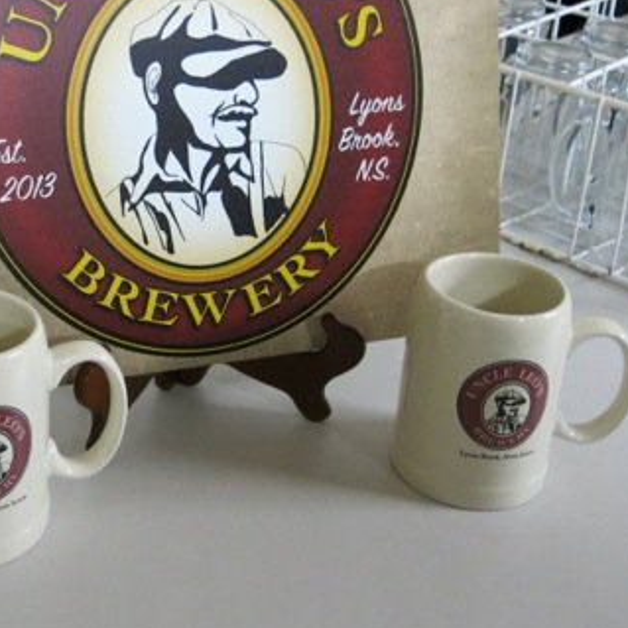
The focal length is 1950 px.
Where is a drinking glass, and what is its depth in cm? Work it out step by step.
Position in the image: (548, 140)
Edge pixels: (544, 243), (552, 40)
Size in the image = √((552 − 544)² + (243 − 40)²) = 203 px
True size ≈ 14.0 cm
Depth = focal length × true size ÷ size in the image = 1950 × 14.0 ÷ 203 = 134.5 cm
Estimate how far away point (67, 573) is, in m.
1.129
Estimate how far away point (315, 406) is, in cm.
121.1
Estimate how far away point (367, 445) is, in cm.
119.9
